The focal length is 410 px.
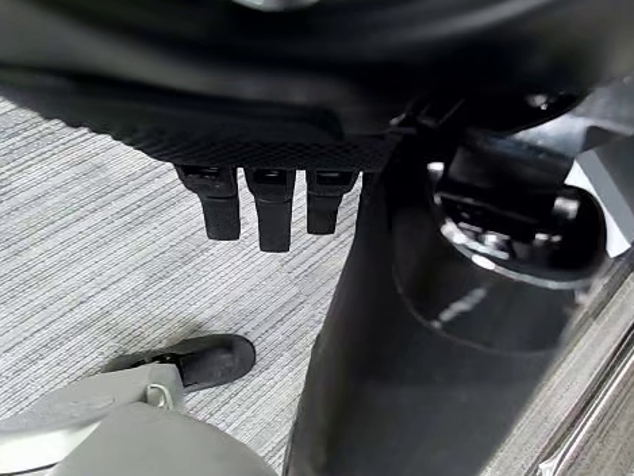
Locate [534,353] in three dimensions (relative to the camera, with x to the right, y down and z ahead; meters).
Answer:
(0.032, 0.017, 0.060)

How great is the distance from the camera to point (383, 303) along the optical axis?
6.6 cm

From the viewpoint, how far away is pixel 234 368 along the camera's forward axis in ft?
1.83

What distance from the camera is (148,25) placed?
48mm

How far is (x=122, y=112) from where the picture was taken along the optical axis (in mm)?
62

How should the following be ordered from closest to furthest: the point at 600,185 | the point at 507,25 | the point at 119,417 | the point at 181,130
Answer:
1. the point at 507,25
2. the point at 181,130
3. the point at 119,417
4. the point at 600,185

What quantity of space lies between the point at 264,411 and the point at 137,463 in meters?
0.50

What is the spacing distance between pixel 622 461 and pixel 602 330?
0.829ft

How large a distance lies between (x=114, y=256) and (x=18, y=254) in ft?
0.37

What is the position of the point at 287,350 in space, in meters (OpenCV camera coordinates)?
(-0.046, 0.173, 0.625)

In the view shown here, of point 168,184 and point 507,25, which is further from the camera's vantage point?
point 168,184

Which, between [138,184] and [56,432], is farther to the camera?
[138,184]

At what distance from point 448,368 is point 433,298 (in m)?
0.01

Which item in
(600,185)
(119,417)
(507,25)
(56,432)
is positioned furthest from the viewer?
(600,185)

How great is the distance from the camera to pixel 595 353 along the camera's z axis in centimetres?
80.4

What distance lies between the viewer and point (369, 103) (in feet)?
0.19

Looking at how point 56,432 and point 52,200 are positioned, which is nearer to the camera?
point 56,432

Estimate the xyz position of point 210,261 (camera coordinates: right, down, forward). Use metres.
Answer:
(-0.159, 0.035, 0.612)

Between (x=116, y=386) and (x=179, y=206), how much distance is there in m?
0.32

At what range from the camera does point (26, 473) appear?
22.8 cm

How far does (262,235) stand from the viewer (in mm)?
205

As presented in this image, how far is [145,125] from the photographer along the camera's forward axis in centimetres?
6.6
